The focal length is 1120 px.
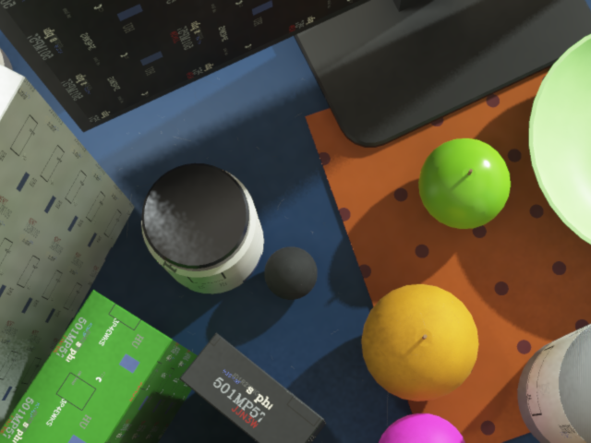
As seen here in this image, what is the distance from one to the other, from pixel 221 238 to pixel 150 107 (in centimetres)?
18.2

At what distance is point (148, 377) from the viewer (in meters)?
0.653

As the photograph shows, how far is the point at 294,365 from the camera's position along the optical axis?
847mm

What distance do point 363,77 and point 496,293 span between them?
197 millimetres

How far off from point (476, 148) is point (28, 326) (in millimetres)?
341

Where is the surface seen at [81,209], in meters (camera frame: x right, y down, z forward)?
(-0.142, -0.008, 0.750)

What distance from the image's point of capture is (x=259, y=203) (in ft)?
2.859

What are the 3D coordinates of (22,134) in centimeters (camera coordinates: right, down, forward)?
(-14.4, -4.6, 59.5)

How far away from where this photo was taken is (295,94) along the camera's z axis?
88.8 centimetres

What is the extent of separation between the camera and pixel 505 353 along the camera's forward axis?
840 mm

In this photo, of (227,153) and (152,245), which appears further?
(227,153)

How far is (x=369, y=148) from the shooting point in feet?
2.869

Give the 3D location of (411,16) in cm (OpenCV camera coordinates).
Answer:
(9.2, -16.2, 88.4)

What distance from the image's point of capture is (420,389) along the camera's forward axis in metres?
0.776

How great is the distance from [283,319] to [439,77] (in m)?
0.224

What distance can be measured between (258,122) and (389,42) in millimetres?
121

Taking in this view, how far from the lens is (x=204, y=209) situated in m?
0.757

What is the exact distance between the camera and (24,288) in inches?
28.21

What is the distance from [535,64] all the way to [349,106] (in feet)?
0.490
